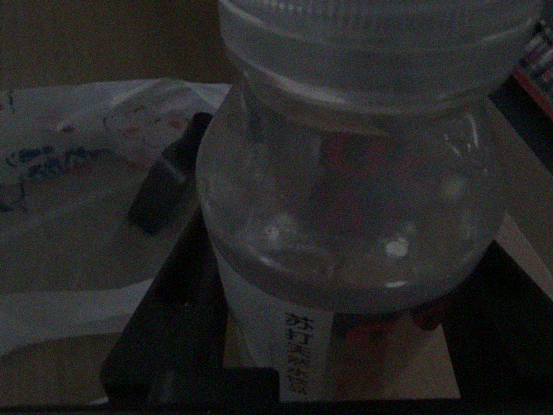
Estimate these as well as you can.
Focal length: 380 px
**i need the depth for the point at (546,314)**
Roughly 7cm.

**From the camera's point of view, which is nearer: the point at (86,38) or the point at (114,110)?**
The point at (114,110).

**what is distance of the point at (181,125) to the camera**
Roughly 38cm.

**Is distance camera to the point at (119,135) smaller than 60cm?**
Yes.

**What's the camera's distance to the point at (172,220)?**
Roughly 37cm.

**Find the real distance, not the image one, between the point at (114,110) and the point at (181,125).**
Roughly 6cm.

